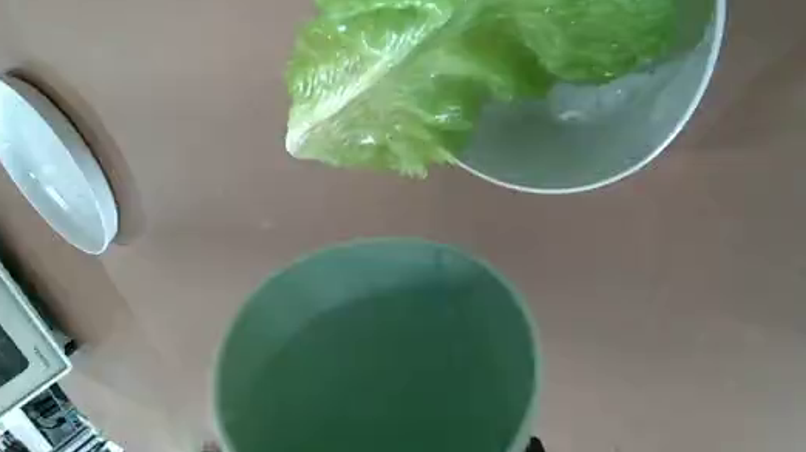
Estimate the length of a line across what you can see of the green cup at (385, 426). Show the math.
Physical size ≈ 5.9 cm
Endpoints: (216, 426), (530, 426)
Size in the image = 530 - 216 = 314 px
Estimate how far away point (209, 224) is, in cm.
46.9
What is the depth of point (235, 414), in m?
0.123
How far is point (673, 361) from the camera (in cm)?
28.3
